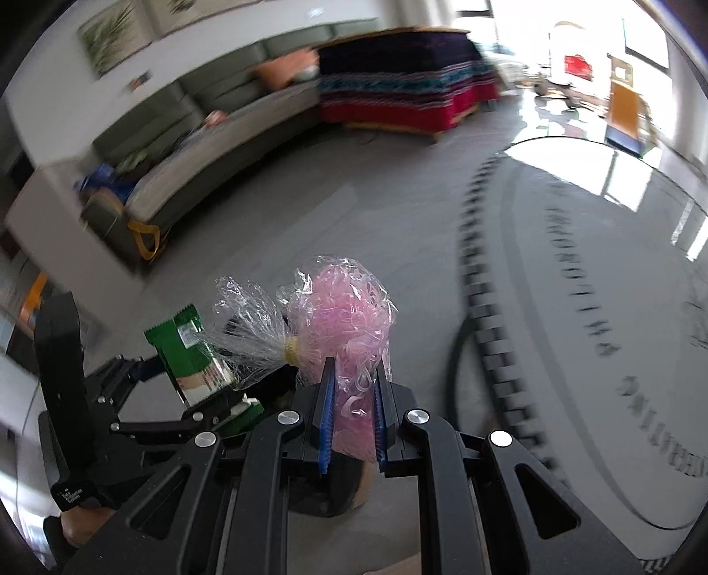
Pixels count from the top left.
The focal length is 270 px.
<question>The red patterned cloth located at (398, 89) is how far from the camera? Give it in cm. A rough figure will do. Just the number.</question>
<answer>107</answer>
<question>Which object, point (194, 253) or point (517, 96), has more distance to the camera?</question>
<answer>point (517, 96)</answer>
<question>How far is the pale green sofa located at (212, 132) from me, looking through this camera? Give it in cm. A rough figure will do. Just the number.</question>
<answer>111</answer>
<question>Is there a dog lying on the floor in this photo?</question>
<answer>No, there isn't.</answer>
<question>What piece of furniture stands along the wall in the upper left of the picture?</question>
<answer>Sofa</answer>
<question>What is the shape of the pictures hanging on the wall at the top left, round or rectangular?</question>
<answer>Rectangular</answer>
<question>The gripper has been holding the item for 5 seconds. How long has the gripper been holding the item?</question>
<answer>The gripper has been holding it for 5 seconds.</answer>
